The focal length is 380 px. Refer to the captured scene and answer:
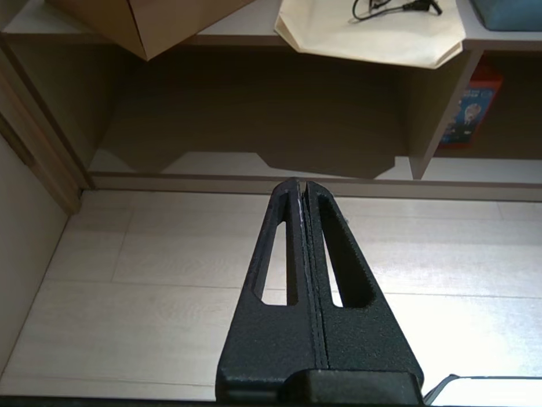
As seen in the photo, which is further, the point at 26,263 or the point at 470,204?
the point at 470,204

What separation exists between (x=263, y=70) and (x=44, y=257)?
0.727 metres

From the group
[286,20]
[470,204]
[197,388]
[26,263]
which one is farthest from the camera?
[470,204]

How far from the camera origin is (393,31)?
1.946 ft

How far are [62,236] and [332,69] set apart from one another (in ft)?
2.695

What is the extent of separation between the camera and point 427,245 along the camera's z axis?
84.1cm

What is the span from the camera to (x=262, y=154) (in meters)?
0.903

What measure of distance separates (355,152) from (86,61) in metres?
0.660

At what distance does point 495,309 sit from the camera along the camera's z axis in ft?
2.481

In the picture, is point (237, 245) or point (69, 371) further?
point (237, 245)

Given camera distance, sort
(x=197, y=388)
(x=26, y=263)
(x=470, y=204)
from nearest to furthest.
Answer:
1. (x=197, y=388)
2. (x=26, y=263)
3. (x=470, y=204)

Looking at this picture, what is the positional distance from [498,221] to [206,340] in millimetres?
705

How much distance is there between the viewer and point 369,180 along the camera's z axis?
86.3 cm

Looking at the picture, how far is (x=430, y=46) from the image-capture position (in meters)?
0.567

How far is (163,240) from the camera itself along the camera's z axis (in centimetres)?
85.5

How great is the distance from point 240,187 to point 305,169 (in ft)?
0.528

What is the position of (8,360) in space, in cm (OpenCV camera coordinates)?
(-50.3, 30.2, 70.9)

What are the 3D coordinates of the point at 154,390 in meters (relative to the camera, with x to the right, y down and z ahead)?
(-0.210, 0.336, 0.670)

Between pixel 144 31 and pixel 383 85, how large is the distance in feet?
2.310

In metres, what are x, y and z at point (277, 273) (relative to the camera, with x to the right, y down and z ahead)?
(0.014, 0.147, 0.802)

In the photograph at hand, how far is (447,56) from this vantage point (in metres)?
0.563

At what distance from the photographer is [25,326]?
0.745m

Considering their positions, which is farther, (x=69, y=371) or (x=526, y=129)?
(x=526, y=129)
